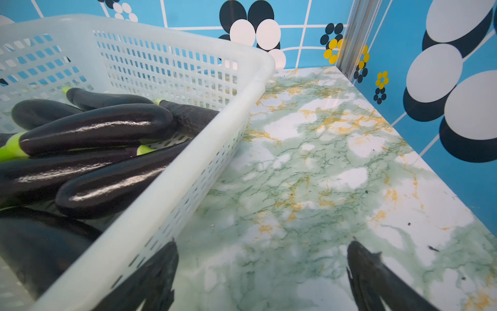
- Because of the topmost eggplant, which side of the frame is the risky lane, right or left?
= left
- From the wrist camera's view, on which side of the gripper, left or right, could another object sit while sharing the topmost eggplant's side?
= left
